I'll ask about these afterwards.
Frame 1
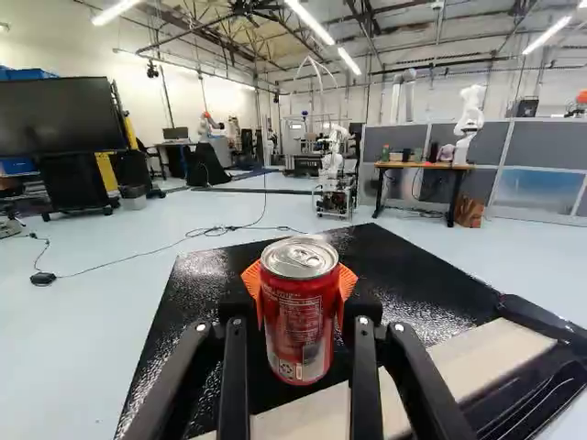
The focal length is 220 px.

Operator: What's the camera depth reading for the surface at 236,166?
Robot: around 7.96 metres
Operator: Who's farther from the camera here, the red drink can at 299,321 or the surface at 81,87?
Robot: the surface at 81,87
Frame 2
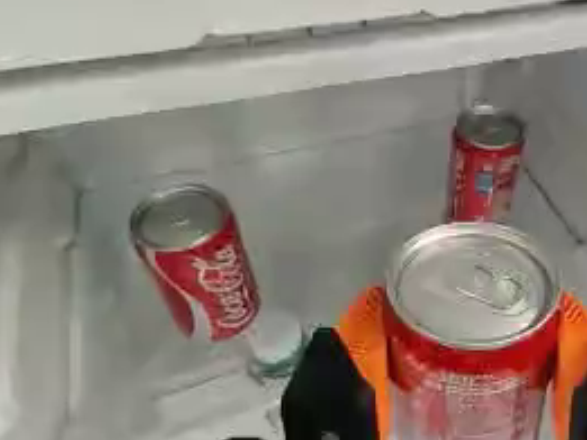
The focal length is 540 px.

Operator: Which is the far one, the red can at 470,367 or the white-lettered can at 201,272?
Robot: the white-lettered can
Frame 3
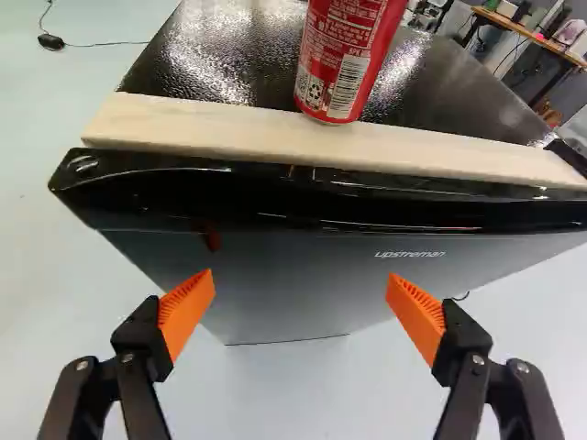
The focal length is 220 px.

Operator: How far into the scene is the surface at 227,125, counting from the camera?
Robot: around 0.15 metres
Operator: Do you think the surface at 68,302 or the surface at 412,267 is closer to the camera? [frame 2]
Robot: the surface at 412,267
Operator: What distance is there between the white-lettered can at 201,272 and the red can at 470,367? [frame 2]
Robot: around 0.23 metres
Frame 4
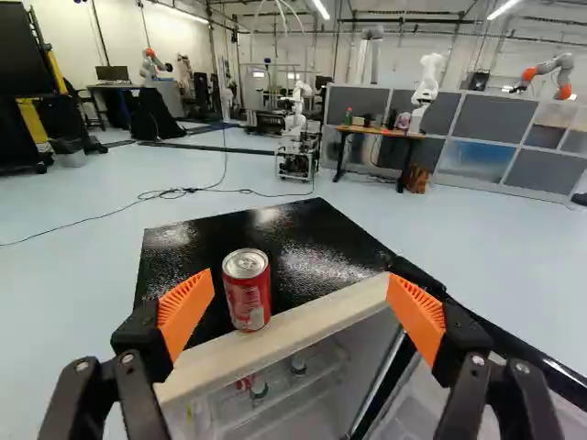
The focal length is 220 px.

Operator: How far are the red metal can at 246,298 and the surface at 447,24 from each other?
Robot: around 9.39 metres
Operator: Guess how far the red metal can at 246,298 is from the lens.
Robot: around 0.26 metres
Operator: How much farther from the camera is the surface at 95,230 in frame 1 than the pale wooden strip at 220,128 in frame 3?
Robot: 2.59 metres
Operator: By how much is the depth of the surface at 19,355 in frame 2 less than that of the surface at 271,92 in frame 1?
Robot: 7.05 metres
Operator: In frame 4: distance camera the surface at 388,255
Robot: around 0.46 metres
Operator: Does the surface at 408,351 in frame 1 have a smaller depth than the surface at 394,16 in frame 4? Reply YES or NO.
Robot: YES
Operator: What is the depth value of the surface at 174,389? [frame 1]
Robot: around 0.09 metres
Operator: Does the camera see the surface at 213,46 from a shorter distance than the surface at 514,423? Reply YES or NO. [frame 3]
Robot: NO
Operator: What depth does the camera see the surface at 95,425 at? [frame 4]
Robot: around 0.09 metres
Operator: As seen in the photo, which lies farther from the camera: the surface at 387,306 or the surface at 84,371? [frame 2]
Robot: the surface at 84,371
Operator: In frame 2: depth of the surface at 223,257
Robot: around 0.36 metres
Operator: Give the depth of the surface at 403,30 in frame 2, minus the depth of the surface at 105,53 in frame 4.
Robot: -4.61 metres
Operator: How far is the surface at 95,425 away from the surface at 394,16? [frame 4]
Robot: around 9.36 metres
